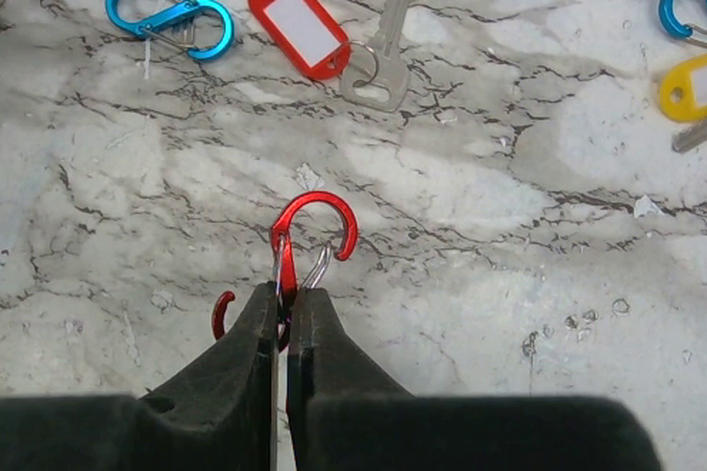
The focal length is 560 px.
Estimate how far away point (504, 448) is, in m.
0.032
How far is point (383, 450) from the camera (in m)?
0.032
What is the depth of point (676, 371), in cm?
19.7
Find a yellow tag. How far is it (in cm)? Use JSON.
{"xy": [696, 86], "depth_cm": 20.2}
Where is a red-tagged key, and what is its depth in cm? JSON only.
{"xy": [290, 12], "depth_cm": 21.0}
